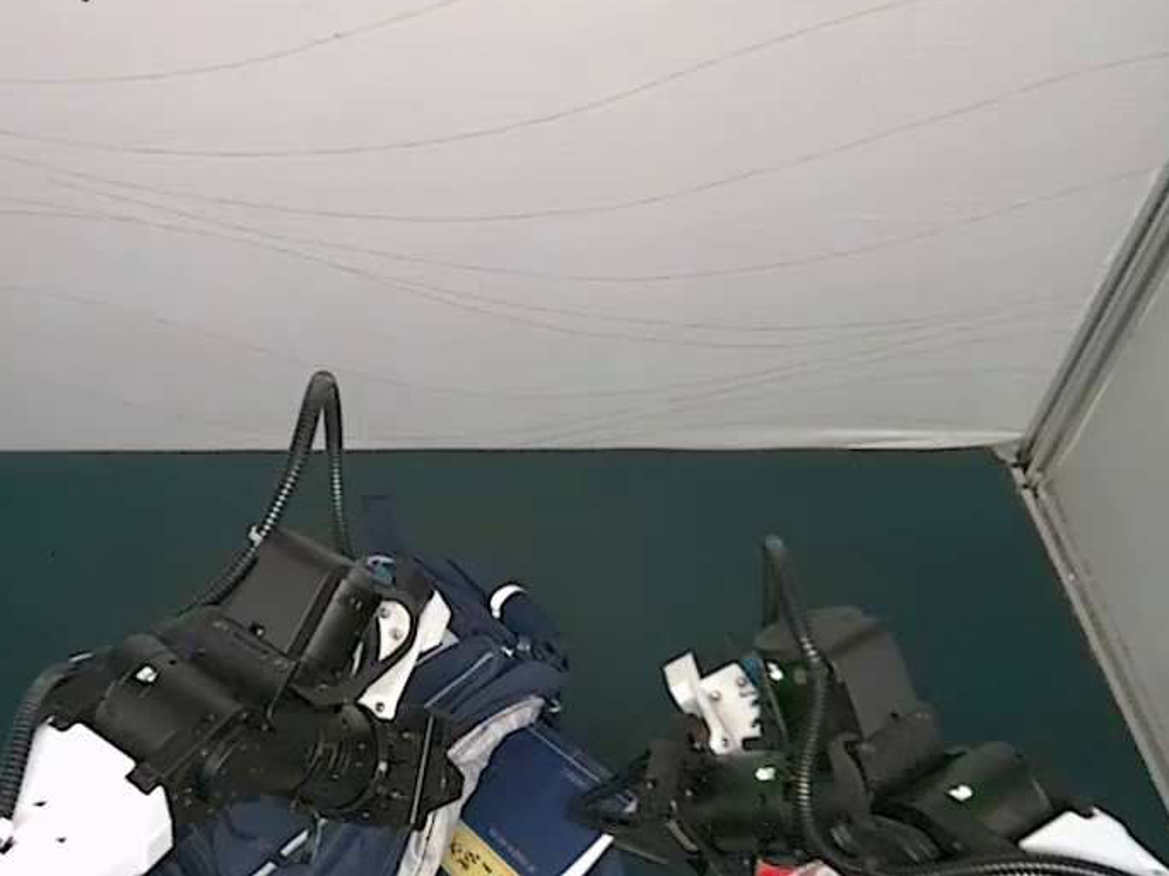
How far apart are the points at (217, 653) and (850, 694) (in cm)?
31.0
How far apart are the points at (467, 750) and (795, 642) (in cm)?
21.7
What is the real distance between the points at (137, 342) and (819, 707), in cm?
76.6
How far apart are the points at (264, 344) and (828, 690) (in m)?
0.700
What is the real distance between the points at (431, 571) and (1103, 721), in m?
0.587
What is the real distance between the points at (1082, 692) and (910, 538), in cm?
20.7
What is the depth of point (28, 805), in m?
0.494
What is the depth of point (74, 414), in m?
1.224
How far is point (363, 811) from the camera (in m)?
0.668
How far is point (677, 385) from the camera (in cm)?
120.3
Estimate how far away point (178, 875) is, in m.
0.876
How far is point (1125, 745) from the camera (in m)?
1.046
